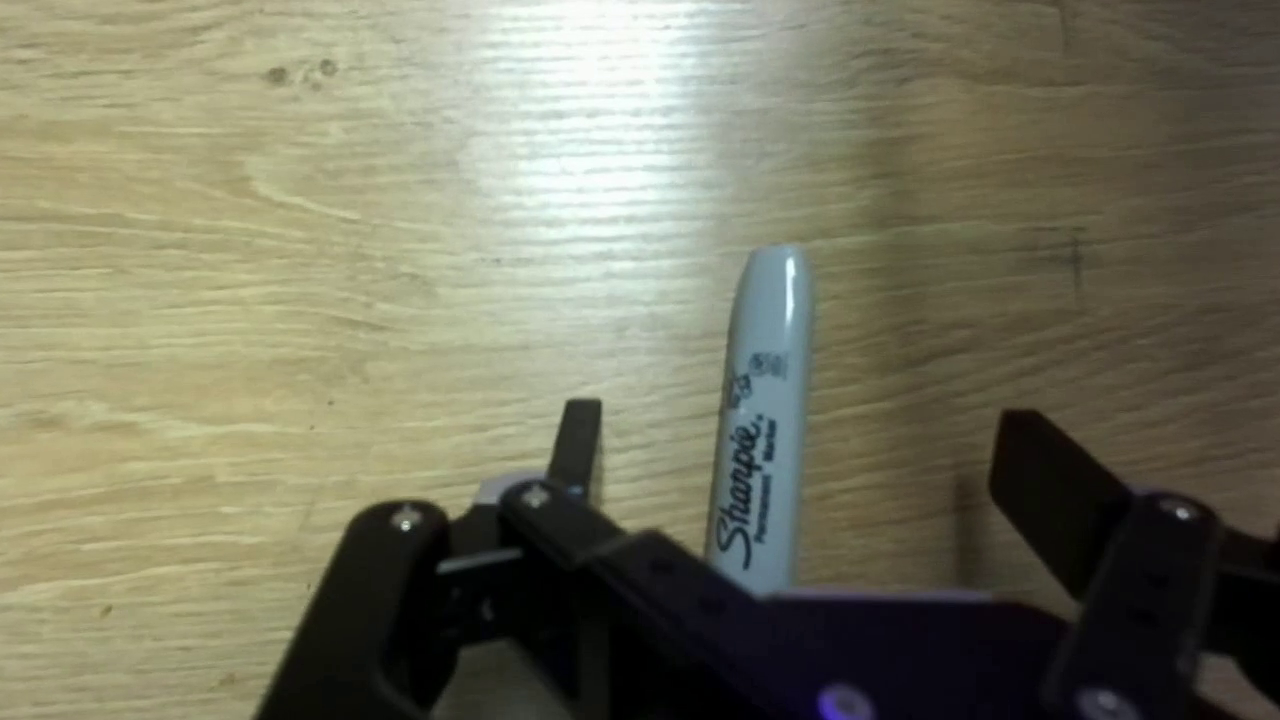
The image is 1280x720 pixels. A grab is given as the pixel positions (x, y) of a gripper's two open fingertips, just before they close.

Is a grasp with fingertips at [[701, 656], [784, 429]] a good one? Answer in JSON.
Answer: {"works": false, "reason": "finger_hits_object"}

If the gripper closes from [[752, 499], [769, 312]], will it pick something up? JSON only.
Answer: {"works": false, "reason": "too_narrow"}

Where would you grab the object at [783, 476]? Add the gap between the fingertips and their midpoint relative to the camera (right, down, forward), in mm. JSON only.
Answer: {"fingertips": [[671, 394], [847, 418]], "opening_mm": 42, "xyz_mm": [27, 11, 171]}

